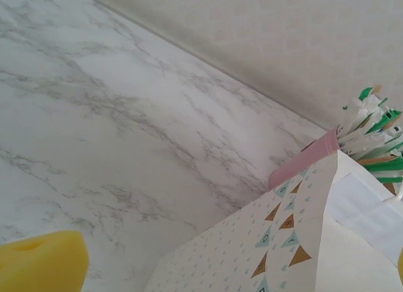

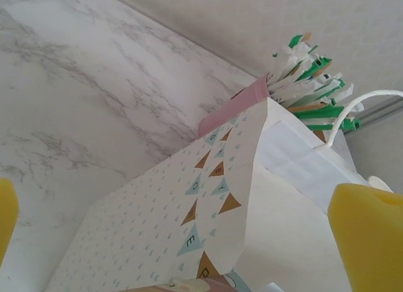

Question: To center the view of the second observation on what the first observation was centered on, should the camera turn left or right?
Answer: left

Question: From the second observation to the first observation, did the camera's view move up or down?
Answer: up

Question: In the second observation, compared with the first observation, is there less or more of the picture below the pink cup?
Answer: more

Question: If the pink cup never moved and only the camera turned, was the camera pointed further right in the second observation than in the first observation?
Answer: yes

